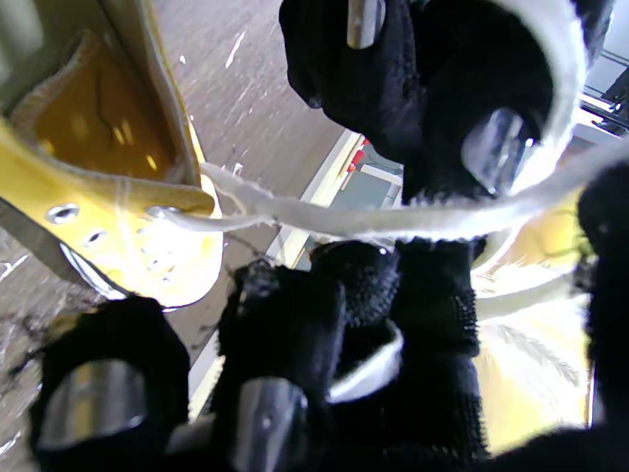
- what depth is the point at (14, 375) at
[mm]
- 187mm
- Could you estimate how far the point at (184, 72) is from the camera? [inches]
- 8.1in
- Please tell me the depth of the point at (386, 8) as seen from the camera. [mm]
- 92mm
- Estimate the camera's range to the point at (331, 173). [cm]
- 69.6cm
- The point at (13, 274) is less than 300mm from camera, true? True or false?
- true
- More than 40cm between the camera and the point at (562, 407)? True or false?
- true
